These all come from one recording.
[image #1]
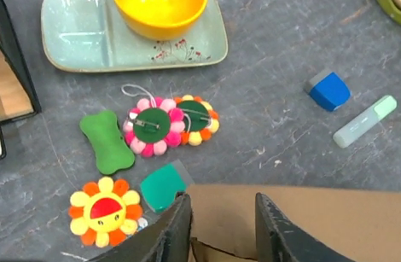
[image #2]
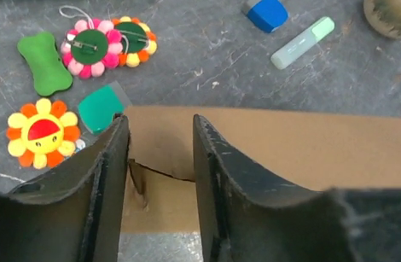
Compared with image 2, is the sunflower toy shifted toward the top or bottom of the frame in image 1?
bottom
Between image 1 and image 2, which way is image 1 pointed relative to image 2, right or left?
left
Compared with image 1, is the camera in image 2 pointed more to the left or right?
right
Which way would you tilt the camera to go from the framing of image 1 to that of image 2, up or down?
down
